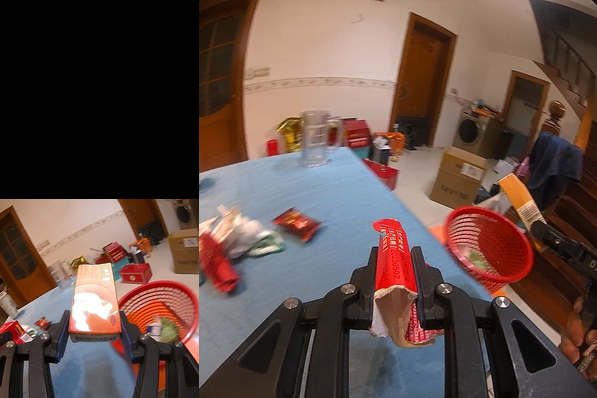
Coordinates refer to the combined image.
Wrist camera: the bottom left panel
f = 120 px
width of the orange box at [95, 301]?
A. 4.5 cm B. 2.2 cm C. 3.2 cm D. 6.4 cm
A
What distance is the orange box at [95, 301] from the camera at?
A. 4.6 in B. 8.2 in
A
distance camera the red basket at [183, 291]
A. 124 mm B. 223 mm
B
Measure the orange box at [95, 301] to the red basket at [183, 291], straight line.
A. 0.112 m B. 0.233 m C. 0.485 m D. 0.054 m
B
